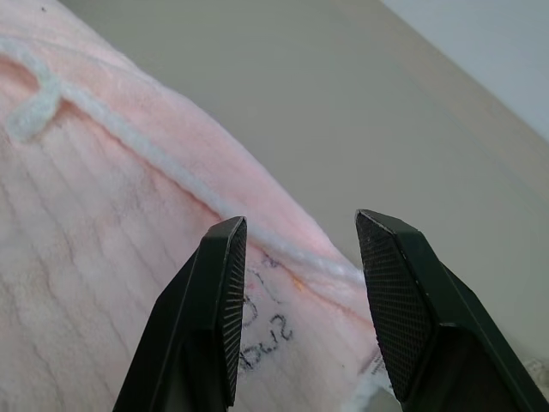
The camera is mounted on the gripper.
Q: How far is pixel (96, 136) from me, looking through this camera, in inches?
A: Pixel (96, 136) has a depth from the camera of 7.3 inches.
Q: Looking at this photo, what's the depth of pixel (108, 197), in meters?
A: Pixel (108, 197) is at a depth of 0.168 meters.
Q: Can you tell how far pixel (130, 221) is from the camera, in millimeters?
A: The estimated depth of pixel (130, 221) from the camera is 164 millimeters.
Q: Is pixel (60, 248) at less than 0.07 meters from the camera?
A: No.
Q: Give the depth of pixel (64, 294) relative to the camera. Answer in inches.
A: In camera coordinates, pixel (64, 294) has a depth of 5.2 inches.
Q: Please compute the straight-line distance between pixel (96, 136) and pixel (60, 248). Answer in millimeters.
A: The actual distance between pixel (96, 136) and pixel (60, 248) is close to 71 millimeters.
